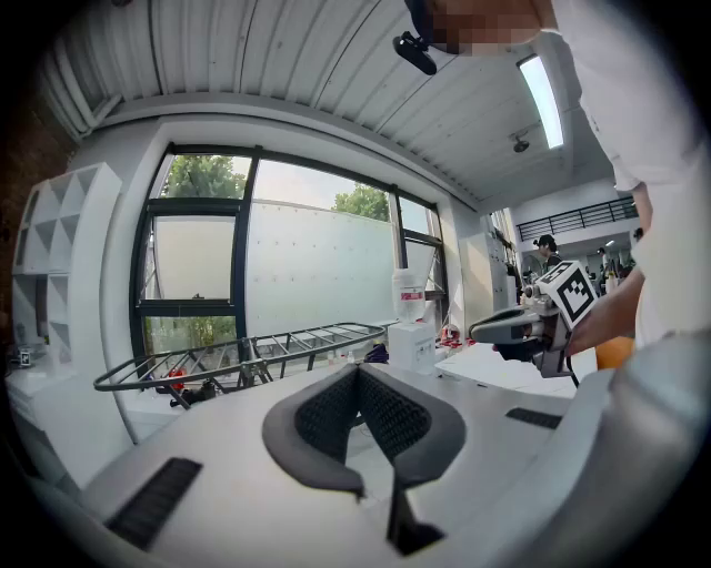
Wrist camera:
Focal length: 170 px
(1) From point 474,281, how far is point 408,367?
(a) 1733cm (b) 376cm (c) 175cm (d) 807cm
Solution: c
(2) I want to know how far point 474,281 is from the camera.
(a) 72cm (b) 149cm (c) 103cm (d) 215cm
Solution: d
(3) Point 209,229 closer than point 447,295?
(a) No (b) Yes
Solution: b
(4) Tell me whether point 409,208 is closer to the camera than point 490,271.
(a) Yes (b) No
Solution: b
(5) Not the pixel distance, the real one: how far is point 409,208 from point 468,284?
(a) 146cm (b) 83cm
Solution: a
